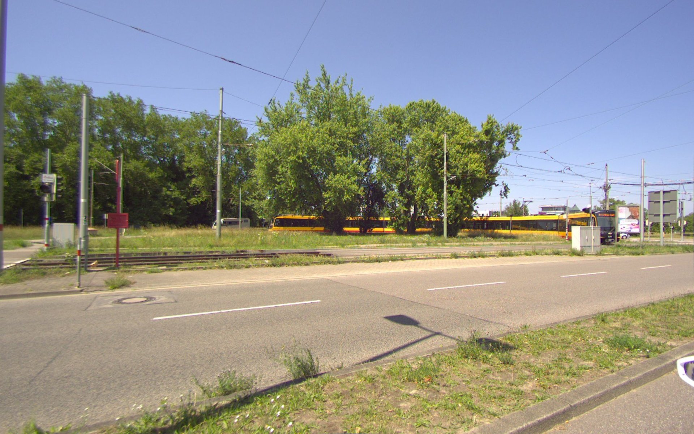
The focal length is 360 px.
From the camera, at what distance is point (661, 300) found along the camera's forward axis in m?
6.71

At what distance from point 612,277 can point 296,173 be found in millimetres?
36106

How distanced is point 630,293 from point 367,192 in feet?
168

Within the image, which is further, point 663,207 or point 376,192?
point 376,192

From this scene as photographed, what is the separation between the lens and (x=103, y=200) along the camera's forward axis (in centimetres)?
6351

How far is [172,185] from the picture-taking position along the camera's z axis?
2621 inches

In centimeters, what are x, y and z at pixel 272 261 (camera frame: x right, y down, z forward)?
(-281, 147, 1289)

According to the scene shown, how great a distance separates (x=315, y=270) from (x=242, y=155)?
214 feet

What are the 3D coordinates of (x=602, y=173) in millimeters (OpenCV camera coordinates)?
(38200, -6664, 53699)

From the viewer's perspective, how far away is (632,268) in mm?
13523

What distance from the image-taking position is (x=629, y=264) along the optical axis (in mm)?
15144

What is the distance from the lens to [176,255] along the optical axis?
15.5 metres

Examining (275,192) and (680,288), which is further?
(275,192)

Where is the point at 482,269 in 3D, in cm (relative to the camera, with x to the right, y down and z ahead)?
(475, 172, 1274)

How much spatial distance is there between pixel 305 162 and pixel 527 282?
35.0 m

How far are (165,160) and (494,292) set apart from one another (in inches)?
3329

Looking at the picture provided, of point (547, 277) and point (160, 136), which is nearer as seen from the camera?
point (547, 277)

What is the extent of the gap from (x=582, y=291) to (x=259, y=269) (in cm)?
893

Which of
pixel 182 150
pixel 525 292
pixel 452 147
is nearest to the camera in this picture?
pixel 525 292

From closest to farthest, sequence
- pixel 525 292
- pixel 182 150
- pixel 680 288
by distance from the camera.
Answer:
pixel 525 292 < pixel 680 288 < pixel 182 150

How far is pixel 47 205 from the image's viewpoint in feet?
180

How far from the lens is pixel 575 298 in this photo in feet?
24.5

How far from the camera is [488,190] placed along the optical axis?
4111cm
